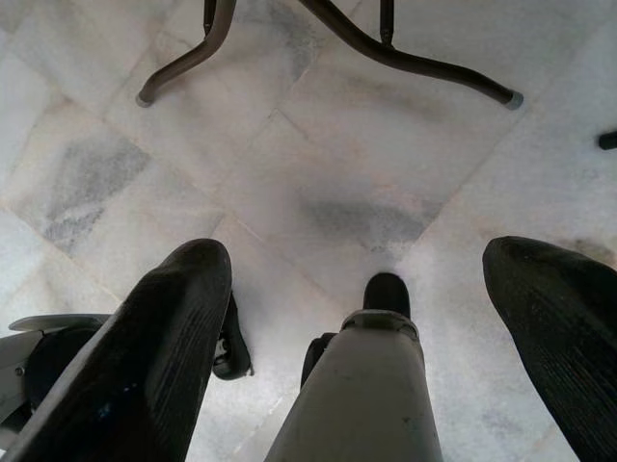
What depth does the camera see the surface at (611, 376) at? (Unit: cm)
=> 5.9
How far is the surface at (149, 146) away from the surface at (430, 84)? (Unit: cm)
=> 50.7
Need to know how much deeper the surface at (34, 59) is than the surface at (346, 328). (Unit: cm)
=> 44.7
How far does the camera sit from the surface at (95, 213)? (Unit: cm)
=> 72.4
